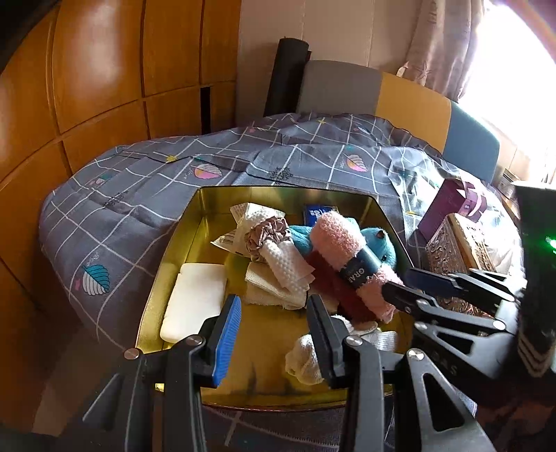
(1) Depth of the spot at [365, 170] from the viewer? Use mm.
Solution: 507 millimeters
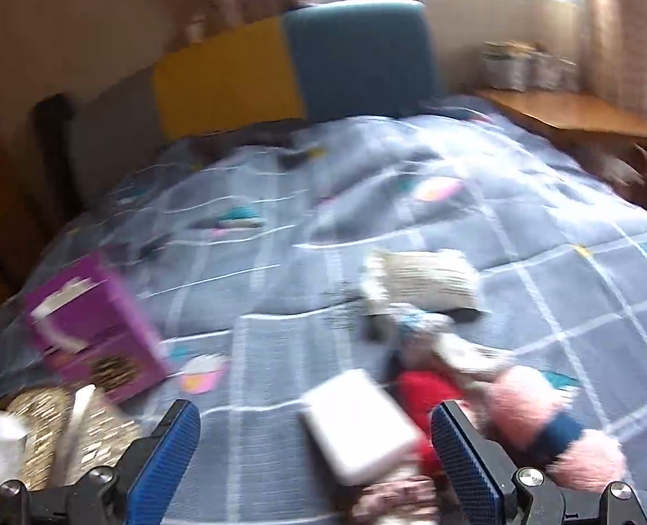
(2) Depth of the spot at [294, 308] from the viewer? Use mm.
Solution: 377 millimeters
